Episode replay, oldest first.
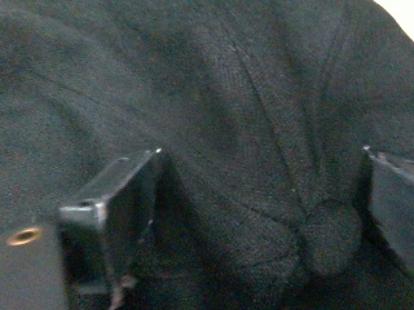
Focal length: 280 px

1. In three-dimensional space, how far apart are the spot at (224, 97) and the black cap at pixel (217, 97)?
about 0.3 cm
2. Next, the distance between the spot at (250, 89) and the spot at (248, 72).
about 0.7 cm
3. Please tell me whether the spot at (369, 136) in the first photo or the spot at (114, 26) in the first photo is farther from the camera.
the spot at (114, 26) in the first photo
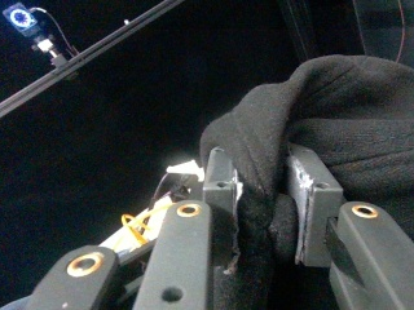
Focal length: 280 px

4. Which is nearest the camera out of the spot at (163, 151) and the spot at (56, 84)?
the spot at (56, 84)
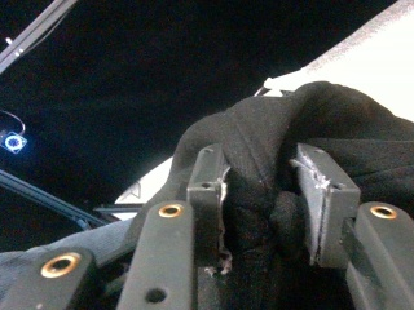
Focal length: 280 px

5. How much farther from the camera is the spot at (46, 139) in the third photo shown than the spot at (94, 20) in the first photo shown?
118.6 cm
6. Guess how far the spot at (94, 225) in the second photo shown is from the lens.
about 144.7 cm
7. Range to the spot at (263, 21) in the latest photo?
about 109.9 cm
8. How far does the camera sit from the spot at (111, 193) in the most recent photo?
about 156.1 cm
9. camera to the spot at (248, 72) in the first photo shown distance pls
about 10.9 cm
